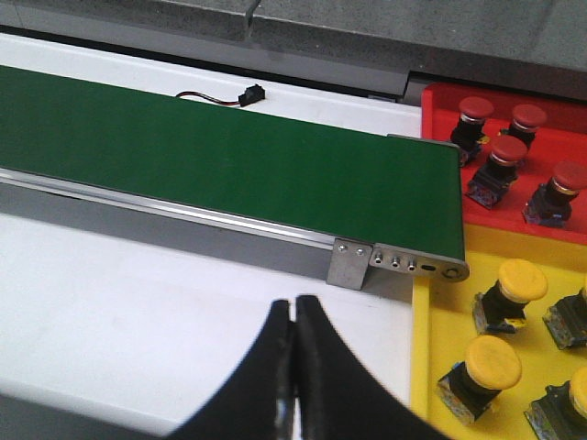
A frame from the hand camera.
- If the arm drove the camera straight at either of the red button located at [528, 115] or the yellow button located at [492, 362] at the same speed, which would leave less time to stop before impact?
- the yellow button
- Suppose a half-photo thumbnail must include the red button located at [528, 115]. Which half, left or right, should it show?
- right
